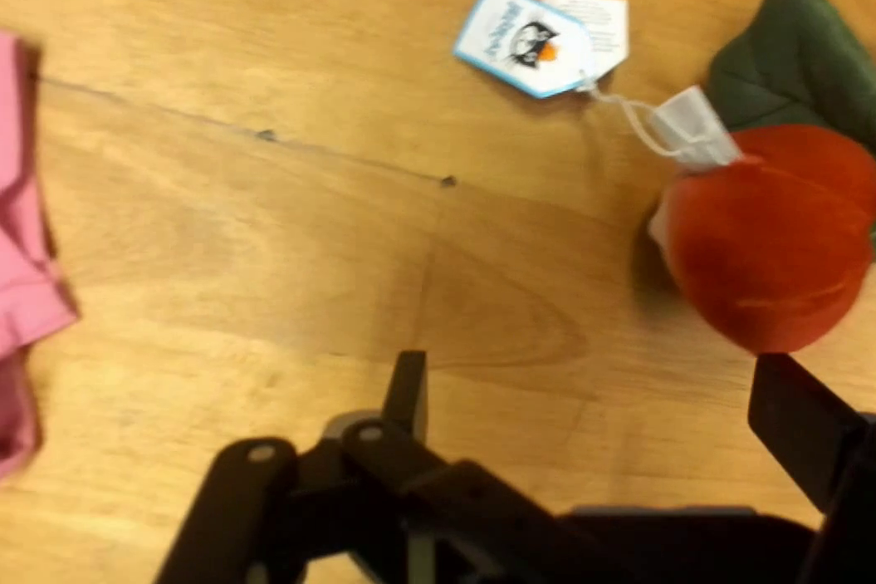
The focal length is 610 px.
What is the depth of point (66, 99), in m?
0.21
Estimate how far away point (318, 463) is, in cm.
11.4
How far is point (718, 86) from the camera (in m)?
0.25
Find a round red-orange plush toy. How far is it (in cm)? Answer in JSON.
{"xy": [773, 234], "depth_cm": 17.1}
